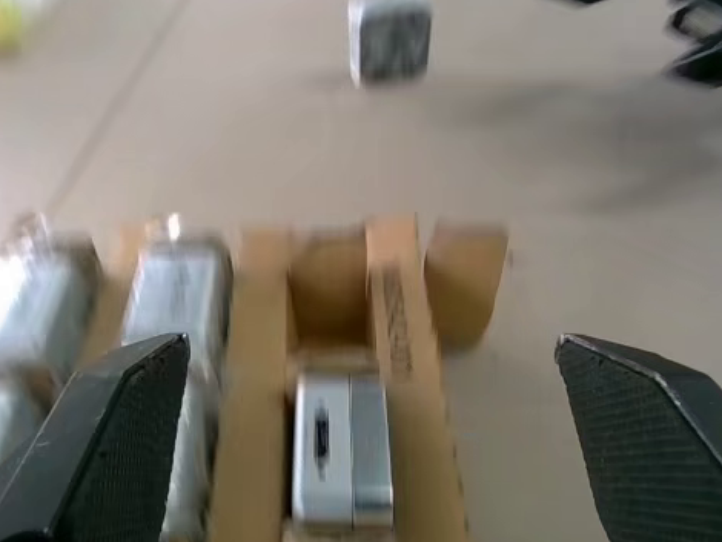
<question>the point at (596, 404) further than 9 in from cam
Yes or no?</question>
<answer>No</answer>
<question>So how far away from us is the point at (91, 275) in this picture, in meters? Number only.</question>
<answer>0.190</answer>
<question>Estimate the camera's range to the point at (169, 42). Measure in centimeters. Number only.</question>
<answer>38.0</answer>
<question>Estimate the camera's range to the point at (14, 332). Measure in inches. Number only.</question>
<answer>6.4</answer>
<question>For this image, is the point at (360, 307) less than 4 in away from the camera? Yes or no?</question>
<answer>No</answer>
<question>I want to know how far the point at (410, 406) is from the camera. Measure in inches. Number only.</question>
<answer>6.4</answer>
